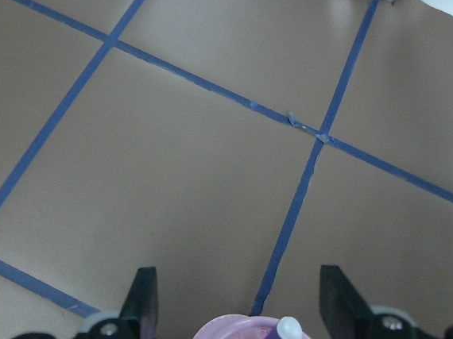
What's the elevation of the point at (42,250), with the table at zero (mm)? 0 millimetres
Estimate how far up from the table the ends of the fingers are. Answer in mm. 169 millimetres
